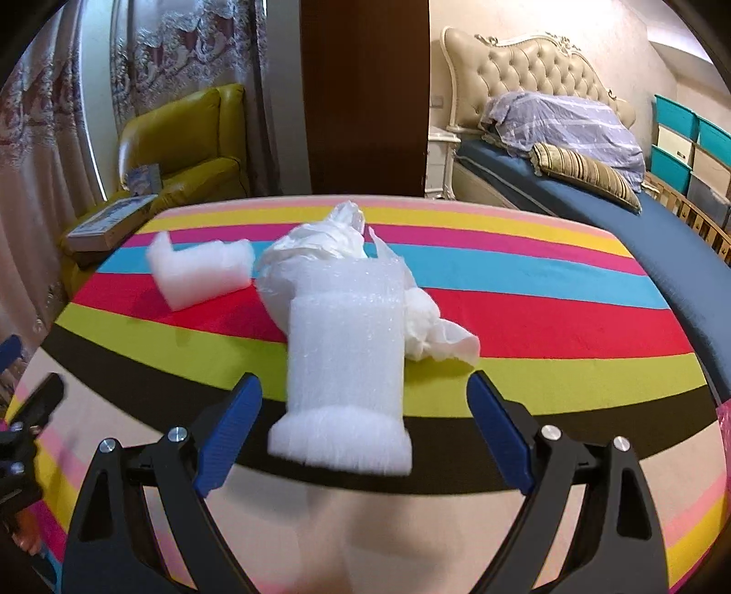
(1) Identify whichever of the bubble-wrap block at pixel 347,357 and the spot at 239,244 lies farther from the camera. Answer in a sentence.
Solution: As for the bubble-wrap block at pixel 347,357 and the spot at 239,244, the farther away is the spot at 239,244.
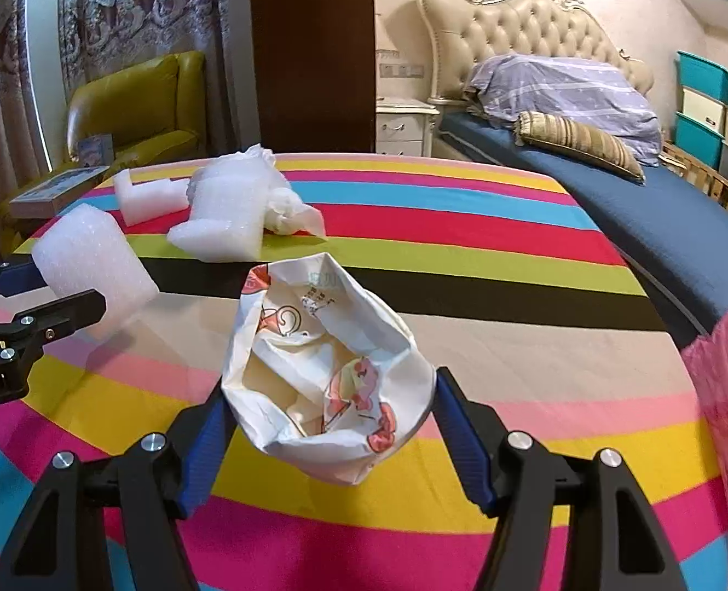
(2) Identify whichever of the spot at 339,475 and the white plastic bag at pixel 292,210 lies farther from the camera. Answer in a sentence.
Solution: As for the spot at 339,475 and the white plastic bag at pixel 292,210, the farther away is the white plastic bag at pixel 292,210.
